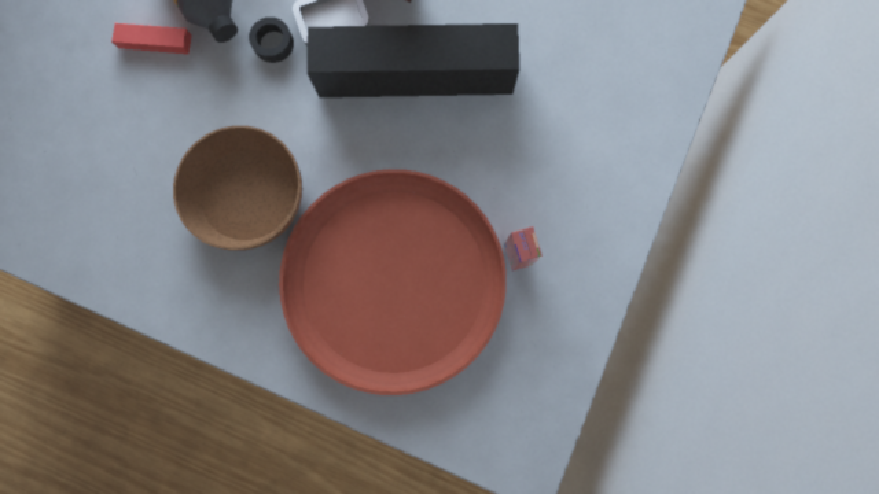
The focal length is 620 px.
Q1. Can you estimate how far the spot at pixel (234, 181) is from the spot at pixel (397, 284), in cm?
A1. 22.7 cm

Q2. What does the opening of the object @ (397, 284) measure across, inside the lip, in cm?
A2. 24.3 cm

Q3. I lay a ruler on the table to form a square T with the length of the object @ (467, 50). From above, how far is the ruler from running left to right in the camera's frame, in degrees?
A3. 89°

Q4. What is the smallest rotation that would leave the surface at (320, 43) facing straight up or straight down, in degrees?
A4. 0°

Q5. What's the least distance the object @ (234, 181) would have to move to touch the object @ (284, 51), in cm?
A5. 9.5 cm

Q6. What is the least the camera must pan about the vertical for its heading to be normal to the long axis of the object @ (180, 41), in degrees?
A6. 5°

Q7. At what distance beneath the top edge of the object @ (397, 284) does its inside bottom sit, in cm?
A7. 1.9 cm

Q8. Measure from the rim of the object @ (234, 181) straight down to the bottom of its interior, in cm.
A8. 3.7 cm

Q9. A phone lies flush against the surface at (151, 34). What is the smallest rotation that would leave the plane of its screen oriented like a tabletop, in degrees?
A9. 0°

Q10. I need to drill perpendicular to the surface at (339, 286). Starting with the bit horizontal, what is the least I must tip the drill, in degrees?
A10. 90°

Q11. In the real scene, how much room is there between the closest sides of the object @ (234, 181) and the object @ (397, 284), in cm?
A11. 0.6 cm

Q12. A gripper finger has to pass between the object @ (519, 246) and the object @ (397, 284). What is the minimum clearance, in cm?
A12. 0.7 cm

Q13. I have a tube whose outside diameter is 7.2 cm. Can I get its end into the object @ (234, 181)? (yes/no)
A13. Yes

